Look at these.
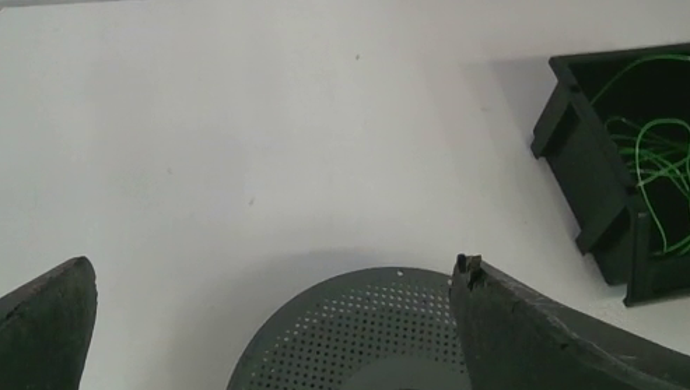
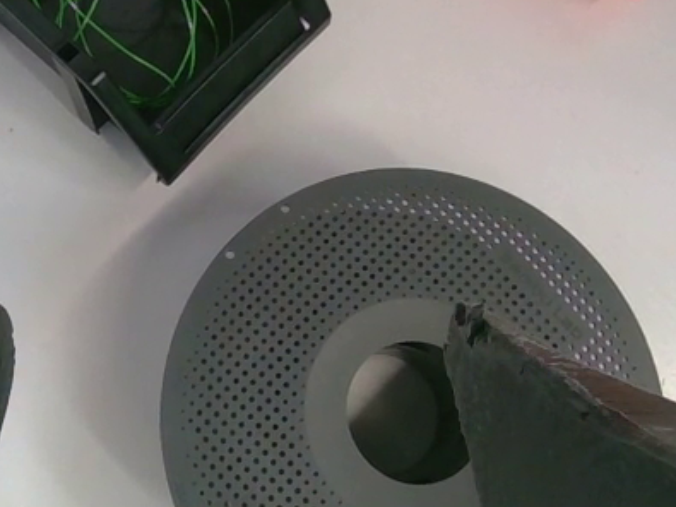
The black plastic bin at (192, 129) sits 33.5 centimetres from the camera.
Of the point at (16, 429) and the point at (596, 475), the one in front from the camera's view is the point at (596, 475).
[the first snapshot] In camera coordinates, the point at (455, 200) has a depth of 48.2 centimetres.
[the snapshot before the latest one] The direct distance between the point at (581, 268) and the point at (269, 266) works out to 22.8 centimetres.
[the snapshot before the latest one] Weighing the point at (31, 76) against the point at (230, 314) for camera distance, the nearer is the point at (230, 314).
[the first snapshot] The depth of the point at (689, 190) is 47.1 centimetres.
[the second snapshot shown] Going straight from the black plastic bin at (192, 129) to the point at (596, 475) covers 27.4 centimetres.
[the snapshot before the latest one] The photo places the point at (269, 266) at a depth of 43.3 centimetres.
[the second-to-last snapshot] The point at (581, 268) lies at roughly 45.8 centimetres from the camera.
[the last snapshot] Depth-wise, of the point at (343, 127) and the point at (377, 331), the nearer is the point at (377, 331).
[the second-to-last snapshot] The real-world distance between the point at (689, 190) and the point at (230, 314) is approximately 34.8 centimetres.
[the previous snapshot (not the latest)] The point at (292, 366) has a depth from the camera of 34.4 centimetres.
